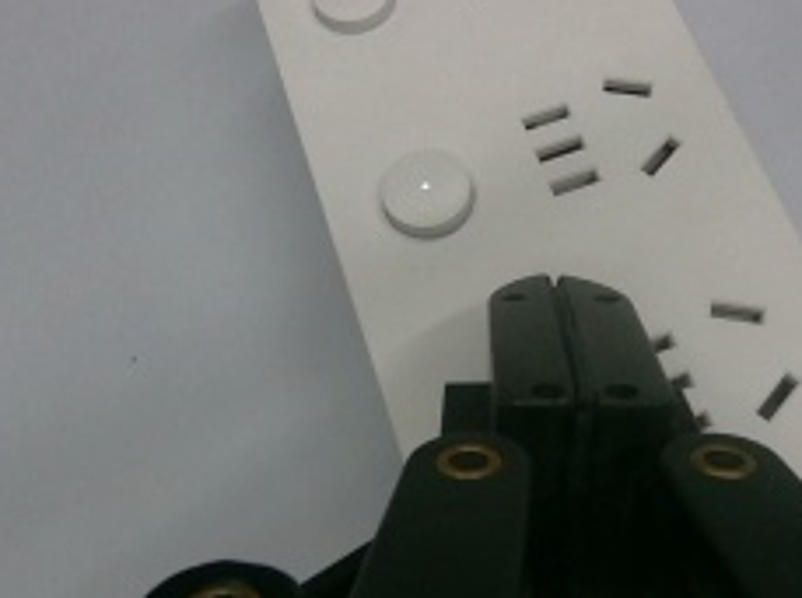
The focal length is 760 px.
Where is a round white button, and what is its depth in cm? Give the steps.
Location: (432, 190)
Endpoints: (379, 194), (471, 194)
Span in pixels = 471 − 379 = 92 px
Actual span ≈ 1.5 cm
Depth = focal length × actual span ÷ span in pixels = 760 × 1.5 ÷ 92 = 12.4 cm
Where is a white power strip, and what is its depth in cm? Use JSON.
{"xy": [600, 187], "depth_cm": 12.2}
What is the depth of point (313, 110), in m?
0.130
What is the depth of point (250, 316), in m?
0.150
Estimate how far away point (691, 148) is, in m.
0.123
